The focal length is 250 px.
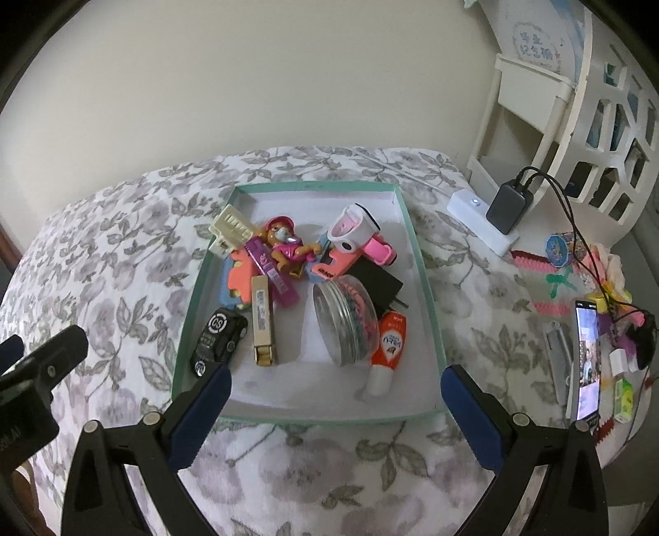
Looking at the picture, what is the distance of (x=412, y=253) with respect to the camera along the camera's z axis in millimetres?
278

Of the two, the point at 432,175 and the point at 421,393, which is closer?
the point at 421,393

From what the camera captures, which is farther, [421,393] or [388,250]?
[388,250]

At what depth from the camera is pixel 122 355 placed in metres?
0.208

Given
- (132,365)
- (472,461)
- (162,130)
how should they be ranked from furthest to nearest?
1. (162,130)
2. (132,365)
3. (472,461)

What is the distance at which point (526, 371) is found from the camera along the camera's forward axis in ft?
0.684

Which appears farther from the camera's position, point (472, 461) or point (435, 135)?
point (435, 135)

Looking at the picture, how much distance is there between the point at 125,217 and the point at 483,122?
2.455 ft

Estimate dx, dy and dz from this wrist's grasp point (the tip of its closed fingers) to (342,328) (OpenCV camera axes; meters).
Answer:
(0.005, -0.011, 0.041)

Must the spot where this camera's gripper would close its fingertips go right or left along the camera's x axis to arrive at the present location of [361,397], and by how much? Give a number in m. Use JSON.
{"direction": "right", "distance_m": 0.022}

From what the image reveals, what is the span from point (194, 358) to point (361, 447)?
0.533 feet

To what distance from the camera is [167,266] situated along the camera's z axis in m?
0.278

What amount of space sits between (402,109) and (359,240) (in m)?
0.381

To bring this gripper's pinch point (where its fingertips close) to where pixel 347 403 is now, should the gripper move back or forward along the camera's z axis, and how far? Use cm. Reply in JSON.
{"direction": "forward", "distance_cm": 6.9}

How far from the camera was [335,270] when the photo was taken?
0.806ft

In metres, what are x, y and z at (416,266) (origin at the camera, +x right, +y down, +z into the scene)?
(0.091, -0.026, 0.270)

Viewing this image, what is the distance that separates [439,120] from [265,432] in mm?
600

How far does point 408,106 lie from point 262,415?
559 millimetres

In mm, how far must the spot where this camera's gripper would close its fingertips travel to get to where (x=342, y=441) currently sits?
101

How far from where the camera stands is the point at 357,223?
0.231 m

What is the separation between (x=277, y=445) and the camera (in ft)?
0.583

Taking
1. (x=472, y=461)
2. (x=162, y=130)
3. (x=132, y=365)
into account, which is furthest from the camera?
(x=162, y=130)

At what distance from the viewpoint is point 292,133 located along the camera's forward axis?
17.34 inches

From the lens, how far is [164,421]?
0.199 ft

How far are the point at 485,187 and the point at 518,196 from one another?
25.0 centimetres

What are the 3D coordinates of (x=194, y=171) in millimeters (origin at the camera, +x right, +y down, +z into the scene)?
(-277, -237, 409)

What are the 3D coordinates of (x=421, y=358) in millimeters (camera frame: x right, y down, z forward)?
(80, 63, 219)
